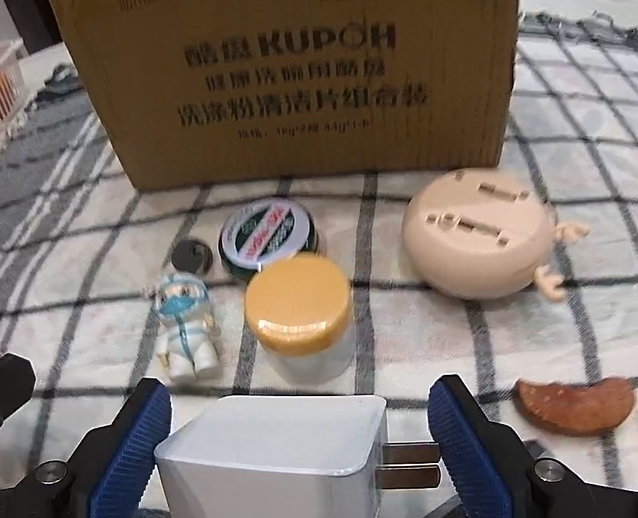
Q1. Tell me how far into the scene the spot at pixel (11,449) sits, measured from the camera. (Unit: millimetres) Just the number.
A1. 166

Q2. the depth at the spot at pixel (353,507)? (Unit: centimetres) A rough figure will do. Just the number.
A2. 8

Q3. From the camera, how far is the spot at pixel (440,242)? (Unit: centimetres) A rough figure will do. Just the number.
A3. 18

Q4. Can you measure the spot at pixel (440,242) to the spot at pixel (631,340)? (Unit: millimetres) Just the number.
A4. 107

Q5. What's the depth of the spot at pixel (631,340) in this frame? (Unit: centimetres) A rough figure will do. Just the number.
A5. 17

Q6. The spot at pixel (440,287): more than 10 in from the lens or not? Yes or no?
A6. No.

